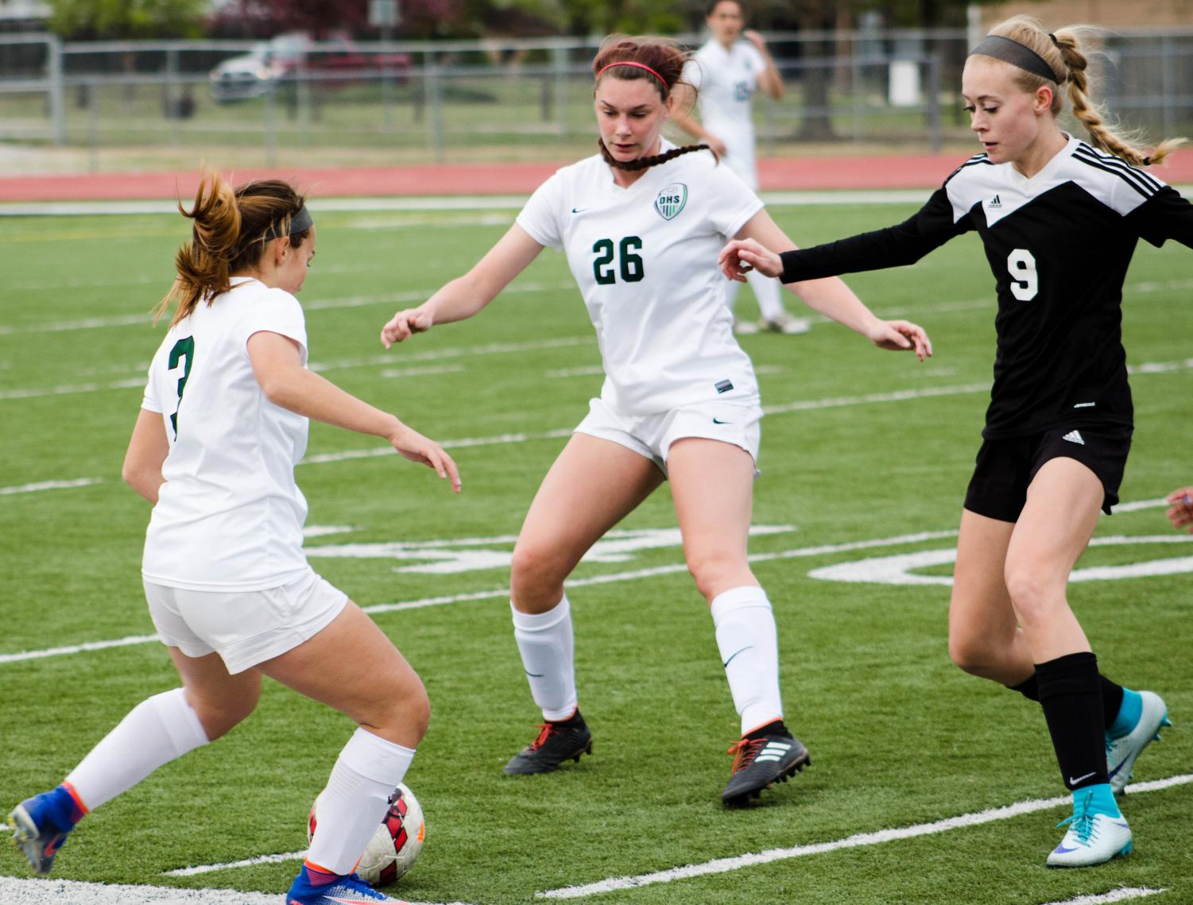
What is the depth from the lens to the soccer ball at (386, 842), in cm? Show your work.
Opposite edges: (308, 834), (425, 834)
Actual size parallel to the image plane ≈ 29.4 cm
Apparent size = 425 - 308 = 117 px
Focal length ≈ 3610 px
Depth = focal length × actual size / apparent size = 3610 × 29.4 / 117 = 907.1 cm
